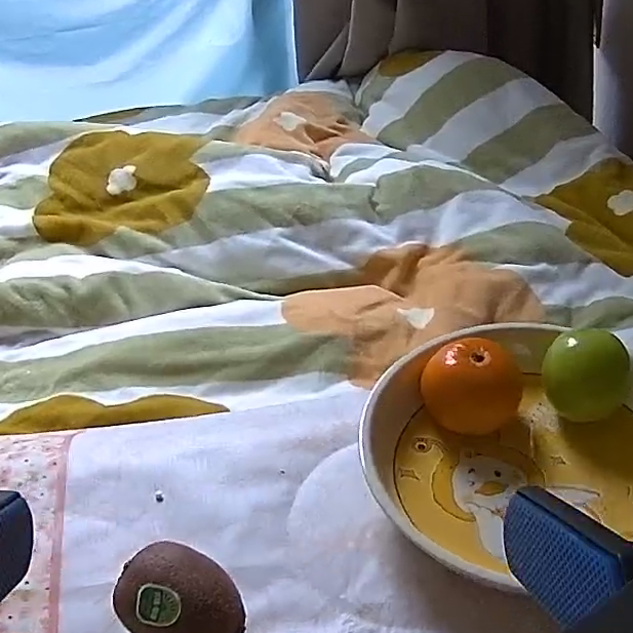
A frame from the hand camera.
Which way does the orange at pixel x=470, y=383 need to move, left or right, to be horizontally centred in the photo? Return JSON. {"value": "left"}
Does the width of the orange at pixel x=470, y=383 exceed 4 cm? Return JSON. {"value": true}
